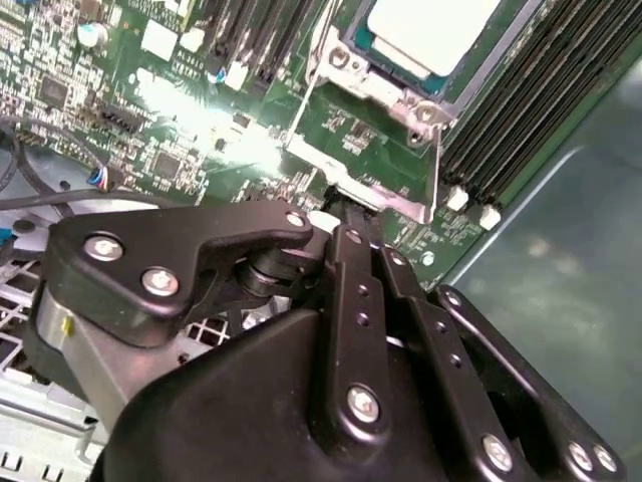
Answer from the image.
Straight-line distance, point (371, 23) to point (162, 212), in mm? 124 millimetres
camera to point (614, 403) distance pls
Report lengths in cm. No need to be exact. 22 centimetres
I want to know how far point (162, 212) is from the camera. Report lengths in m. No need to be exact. 0.09 metres
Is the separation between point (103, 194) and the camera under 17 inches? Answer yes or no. yes
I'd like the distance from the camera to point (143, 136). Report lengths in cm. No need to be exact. 20 centimetres
